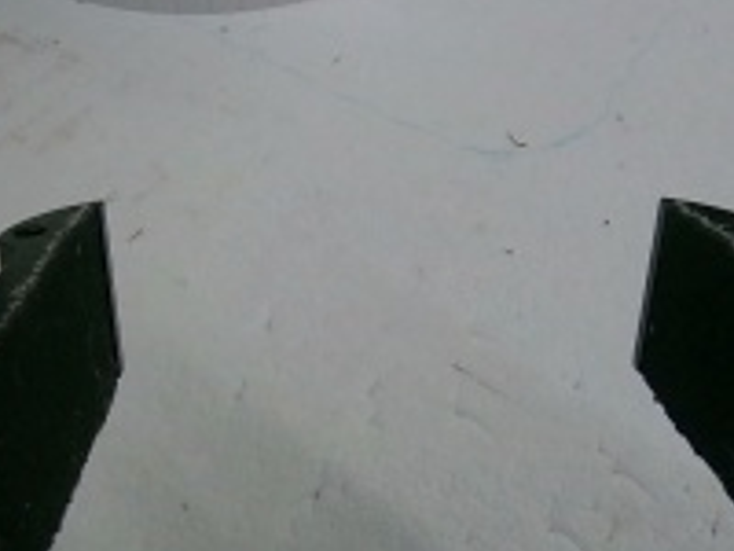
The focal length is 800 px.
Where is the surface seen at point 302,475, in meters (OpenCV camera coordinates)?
(-0.013, 0.040, 0.156)

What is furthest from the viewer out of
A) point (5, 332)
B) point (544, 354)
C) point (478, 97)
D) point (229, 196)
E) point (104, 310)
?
point (478, 97)

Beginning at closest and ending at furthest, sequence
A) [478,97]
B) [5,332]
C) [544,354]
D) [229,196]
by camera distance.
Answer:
[5,332] < [544,354] < [229,196] < [478,97]

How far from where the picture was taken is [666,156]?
226 mm

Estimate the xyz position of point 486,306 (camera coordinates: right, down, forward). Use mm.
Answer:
(27, 7, 187)

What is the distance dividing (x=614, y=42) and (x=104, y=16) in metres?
0.161

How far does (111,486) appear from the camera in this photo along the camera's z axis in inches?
5.96

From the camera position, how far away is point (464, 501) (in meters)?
0.156

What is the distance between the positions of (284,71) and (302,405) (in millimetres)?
113

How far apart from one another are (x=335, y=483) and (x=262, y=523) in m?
0.016

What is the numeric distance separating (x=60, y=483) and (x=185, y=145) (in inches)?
5.48

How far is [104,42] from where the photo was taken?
240 mm

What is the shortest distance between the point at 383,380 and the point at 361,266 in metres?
0.032

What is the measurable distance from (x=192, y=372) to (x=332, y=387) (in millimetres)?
30

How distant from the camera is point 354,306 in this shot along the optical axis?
184 mm

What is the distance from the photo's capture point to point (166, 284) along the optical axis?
0.602 ft

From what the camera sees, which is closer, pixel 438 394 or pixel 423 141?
pixel 438 394

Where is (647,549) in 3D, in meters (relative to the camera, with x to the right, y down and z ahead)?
(0.053, 0.052, 0.153)

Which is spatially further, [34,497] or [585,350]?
[585,350]

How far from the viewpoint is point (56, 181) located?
0.661ft

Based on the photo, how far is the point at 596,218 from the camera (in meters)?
0.208

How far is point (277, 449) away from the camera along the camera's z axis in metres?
0.159

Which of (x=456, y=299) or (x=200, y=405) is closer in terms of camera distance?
(x=200, y=405)
